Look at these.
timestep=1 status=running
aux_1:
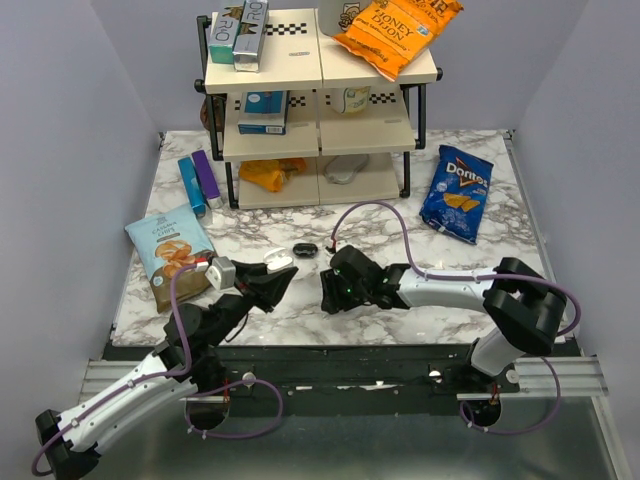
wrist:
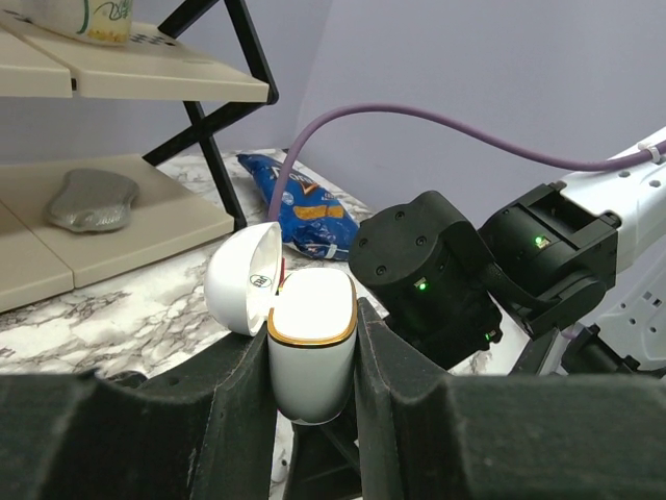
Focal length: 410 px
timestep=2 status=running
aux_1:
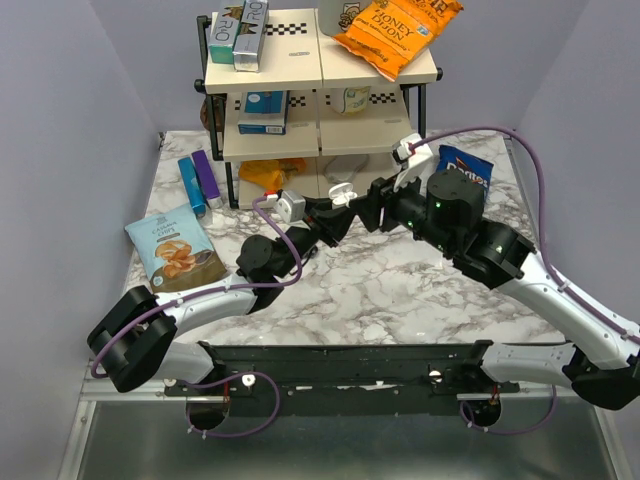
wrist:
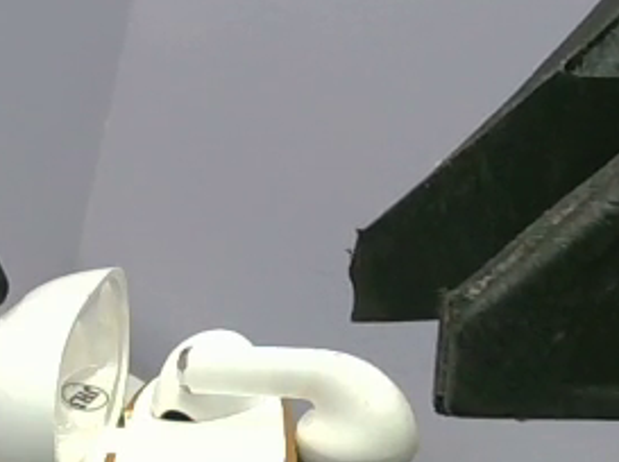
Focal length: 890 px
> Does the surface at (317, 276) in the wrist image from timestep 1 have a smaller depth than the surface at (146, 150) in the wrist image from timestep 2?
Yep.
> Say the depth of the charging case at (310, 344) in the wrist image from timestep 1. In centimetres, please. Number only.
9.2
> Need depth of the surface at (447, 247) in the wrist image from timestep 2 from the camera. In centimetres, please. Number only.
14.9
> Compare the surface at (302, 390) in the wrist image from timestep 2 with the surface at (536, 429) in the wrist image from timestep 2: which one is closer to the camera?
surface at (302, 390) in the wrist image from timestep 2
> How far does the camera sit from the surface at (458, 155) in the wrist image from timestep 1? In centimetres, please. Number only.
80.3
